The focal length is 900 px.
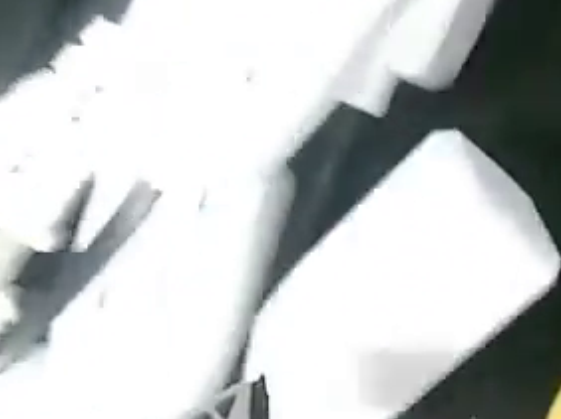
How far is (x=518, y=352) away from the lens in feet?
0.49

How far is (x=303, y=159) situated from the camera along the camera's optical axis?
17.0 cm

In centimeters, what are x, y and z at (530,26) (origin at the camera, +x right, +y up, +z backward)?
(4.3, 3.1, -15.6)

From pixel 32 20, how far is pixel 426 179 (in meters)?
0.10

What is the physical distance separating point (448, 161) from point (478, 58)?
33 mm

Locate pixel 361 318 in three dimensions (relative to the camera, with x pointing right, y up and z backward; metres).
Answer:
(0.012, -0.017, -0.136)

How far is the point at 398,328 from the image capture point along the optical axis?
0.13 metres

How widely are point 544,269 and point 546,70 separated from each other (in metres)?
0.04

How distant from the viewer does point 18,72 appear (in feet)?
0.65

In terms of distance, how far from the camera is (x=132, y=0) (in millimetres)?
188

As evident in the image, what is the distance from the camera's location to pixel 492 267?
12.7cm

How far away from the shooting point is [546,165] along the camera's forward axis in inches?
6.00

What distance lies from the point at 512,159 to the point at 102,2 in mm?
91

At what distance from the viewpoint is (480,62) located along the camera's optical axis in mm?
159
